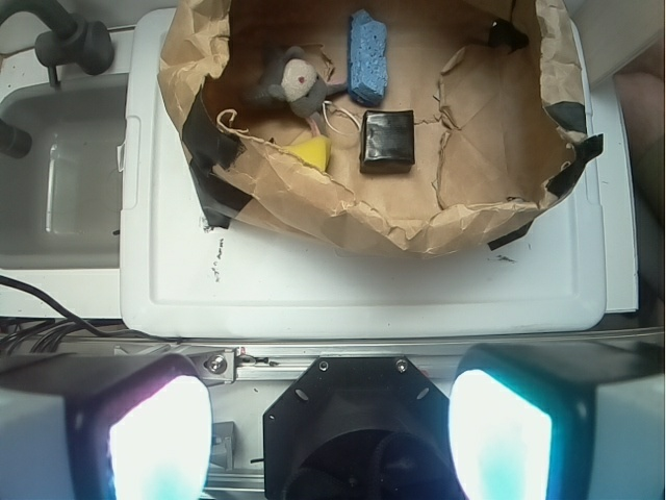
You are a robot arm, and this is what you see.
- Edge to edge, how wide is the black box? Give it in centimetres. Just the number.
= 4.1
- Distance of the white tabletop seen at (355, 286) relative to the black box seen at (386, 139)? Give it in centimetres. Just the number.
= 12.2
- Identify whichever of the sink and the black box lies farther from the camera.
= sink
